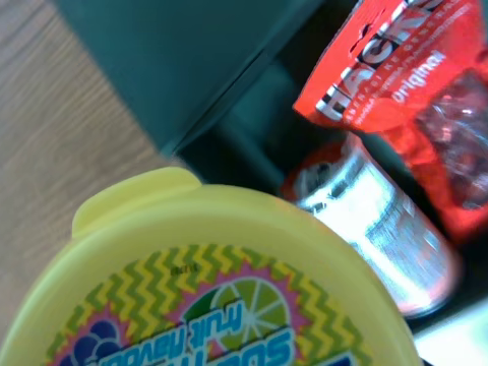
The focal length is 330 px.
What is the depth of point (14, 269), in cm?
38.4
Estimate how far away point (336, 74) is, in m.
0.190
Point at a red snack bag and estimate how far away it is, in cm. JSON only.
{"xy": [411, 82], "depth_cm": 17.3}
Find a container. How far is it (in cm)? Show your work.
Position in the image: (341, 188)
Edge pixels: (311, 156), (448, 293)
Size in pixels = sqrt((448 - 311)^2 + (293 - 156)^2) = 194 px
Real size ≈ 11.0 cm
Depth = focal length * real size / size in pixels = 330 * 11.0 / 194 = 18.7 cm
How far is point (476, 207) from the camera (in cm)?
18.6
